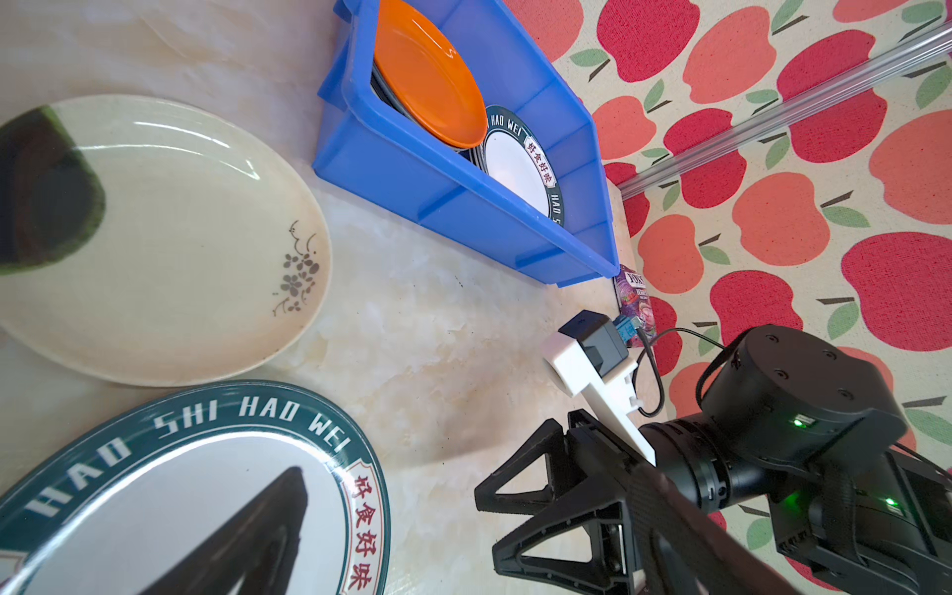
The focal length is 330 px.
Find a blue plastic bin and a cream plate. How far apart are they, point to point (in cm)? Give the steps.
Blue plastic bin: at (382, 157), depth ≈ 23.9 cm
Cream plate: at (166, 242), depth ≈ 18.4 cm
Difference across the image ≈ 12.3 cm
Depth difference = 23.9 − 18.4 = 5.5 cm
Straight-line distance = √(difference across the image² + depth difference²) = √(12.3² + 5.5²) = 13.5 cm
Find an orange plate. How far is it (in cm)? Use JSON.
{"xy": [424, 71], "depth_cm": 35.2}
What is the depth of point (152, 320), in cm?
17.0
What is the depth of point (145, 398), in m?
0.168
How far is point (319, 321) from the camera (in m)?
0.238
